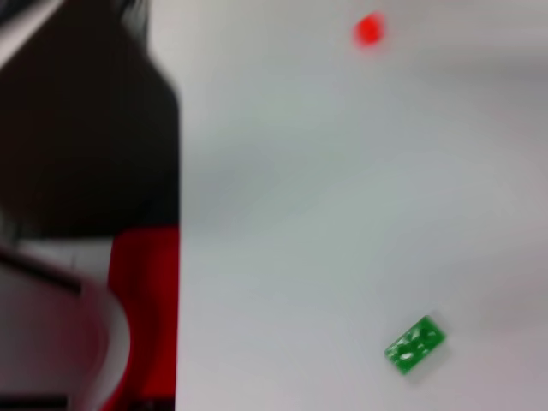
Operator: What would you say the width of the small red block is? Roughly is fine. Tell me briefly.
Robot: About 23 millimeters.
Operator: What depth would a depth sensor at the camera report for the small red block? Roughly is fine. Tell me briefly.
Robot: The small red block sits about 375 millimeters away.
